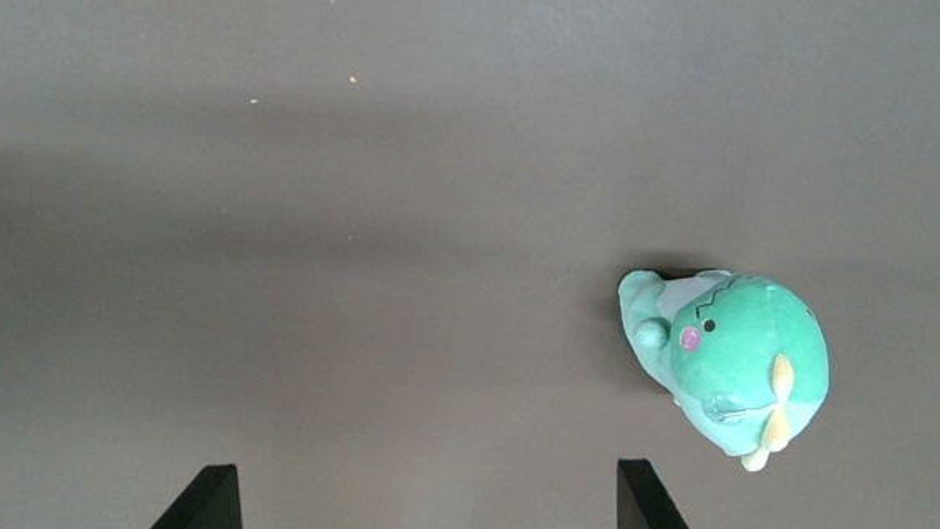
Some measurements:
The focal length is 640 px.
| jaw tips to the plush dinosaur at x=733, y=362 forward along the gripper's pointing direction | 24.5 cm |
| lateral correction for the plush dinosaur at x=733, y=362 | Right |
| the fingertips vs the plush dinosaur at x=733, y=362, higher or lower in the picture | Lower |
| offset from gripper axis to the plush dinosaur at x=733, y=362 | Right: 18.3 cm, down: 4.8 cm |
